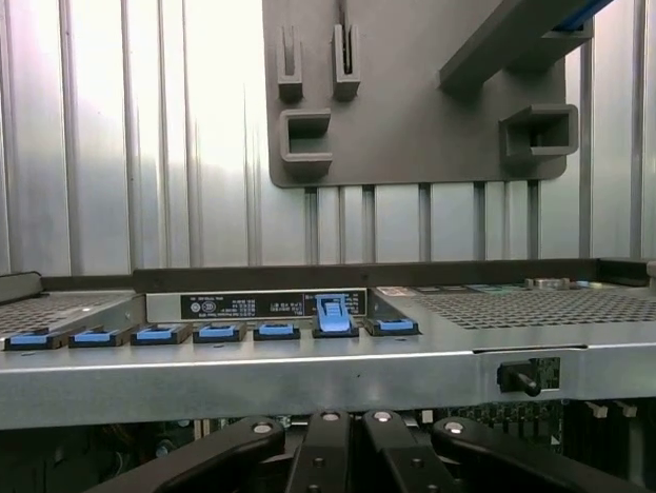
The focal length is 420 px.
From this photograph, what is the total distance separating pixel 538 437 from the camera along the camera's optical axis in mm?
281

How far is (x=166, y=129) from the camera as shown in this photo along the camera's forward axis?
0.935 feet

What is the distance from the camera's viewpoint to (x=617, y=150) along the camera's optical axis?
30.6 centimetres

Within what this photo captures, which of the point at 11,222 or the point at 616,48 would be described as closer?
the point at 11,222

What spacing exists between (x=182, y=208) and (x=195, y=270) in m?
0.046

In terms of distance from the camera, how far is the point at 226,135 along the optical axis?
0.945 ft

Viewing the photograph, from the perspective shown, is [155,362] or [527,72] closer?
[155,362]

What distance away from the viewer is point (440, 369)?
122 mm

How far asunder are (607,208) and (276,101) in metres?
0.253

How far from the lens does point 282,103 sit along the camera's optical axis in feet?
0.937

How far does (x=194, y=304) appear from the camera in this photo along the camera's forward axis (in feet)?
0.887

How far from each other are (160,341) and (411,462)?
0.092 m

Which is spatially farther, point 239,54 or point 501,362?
point 239,54

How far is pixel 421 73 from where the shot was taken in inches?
11.38

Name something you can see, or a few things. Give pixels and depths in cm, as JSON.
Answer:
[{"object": "blue retention clips", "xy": [220, 333], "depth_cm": 14.0}]

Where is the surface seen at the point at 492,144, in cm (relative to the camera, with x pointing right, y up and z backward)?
(11.6, 7.2, -29.4)

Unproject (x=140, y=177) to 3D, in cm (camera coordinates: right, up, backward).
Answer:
(-12.9, 4.8, -28.4)

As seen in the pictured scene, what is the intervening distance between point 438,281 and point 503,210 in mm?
76
